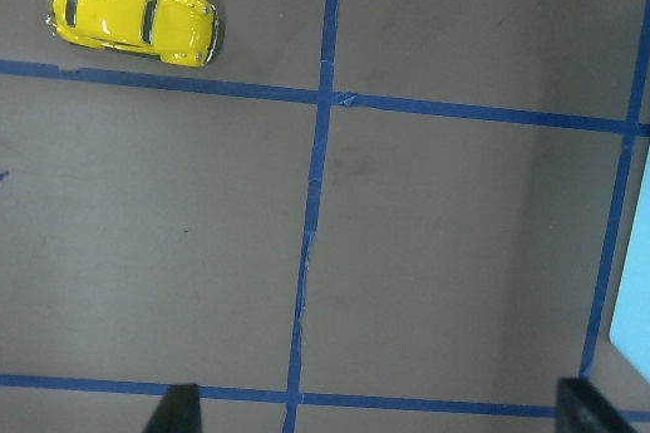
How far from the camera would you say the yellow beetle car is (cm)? 38.0
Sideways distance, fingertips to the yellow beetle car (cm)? 16.7 to the left
